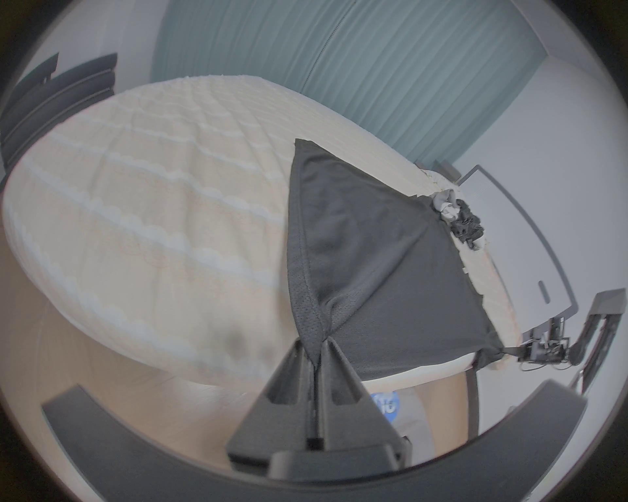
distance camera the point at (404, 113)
45.7 in

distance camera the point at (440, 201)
25.0 in

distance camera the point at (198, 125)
8.6 in

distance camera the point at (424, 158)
59.5 in

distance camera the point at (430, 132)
49.2 in

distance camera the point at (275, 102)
19.5 in

